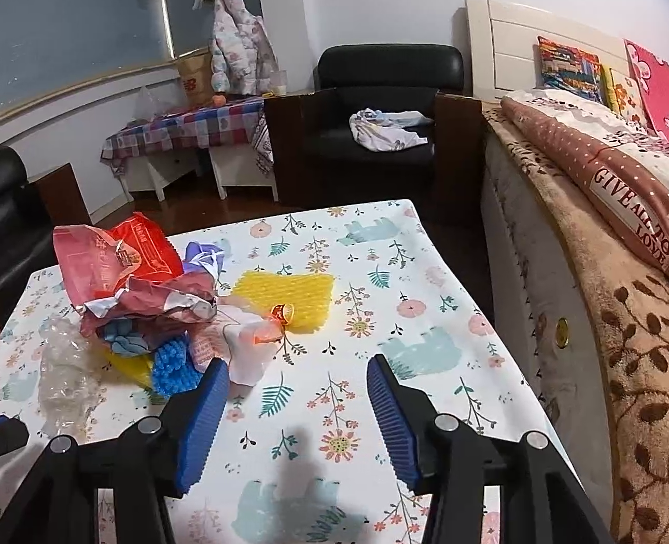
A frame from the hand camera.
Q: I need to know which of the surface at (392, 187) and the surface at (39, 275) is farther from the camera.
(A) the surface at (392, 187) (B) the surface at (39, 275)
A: A
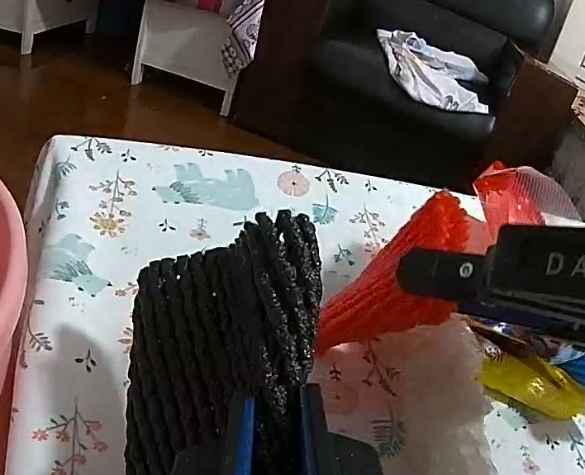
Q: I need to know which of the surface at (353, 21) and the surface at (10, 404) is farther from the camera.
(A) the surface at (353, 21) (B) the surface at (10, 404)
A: A
